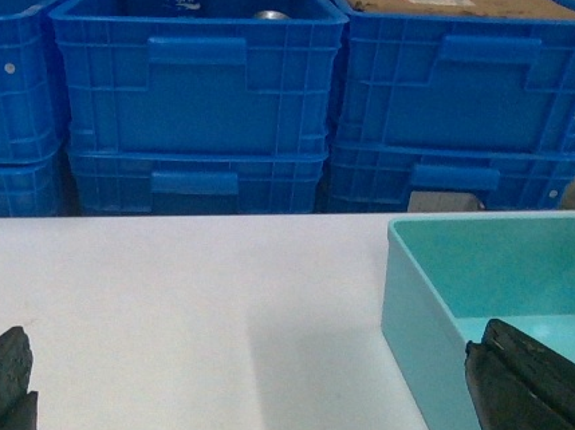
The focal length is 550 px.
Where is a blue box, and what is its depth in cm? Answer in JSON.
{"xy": [225, 83], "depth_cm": 59.2}
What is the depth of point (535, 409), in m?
0.08
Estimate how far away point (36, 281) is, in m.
0.52
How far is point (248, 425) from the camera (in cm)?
37.5
